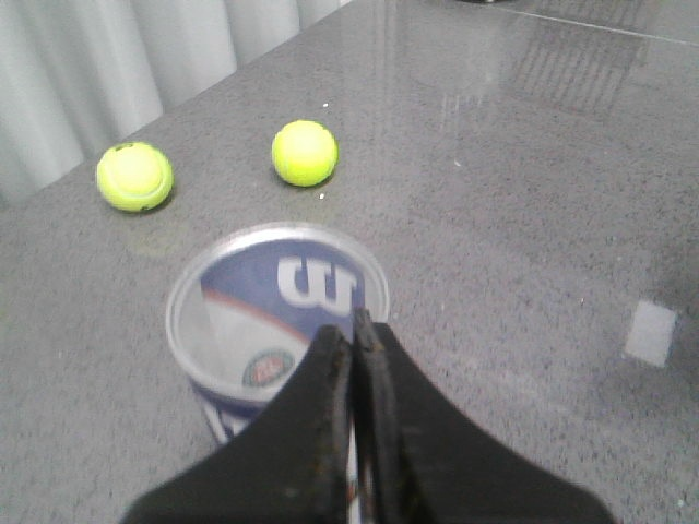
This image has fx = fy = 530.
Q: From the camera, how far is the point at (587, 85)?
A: 68.1 cm.
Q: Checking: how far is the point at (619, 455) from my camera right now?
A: 34.6 cm.
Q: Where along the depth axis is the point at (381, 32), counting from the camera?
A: 81.7 cm.
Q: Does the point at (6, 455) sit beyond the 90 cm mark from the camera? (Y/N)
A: N.
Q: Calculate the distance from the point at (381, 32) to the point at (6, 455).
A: 70.4 cm.
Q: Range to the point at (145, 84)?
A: 63.4 cm.
